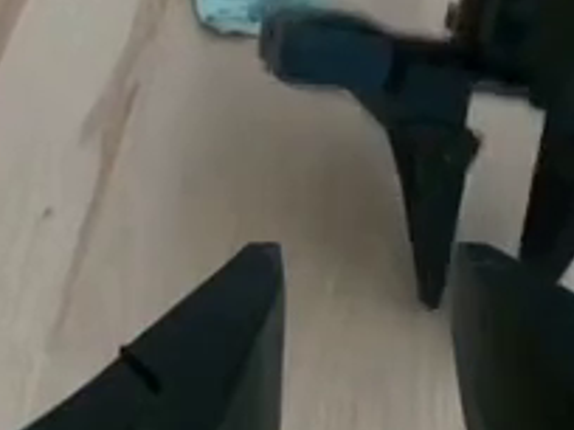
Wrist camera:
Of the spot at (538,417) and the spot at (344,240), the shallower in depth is the spot at (538,417).
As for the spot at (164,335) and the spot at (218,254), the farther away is the spot at (218,254).
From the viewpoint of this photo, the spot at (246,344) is 7.9 centimetres away.
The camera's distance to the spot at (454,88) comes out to 29.0 centimetres.
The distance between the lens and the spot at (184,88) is 33.0 centimetres.
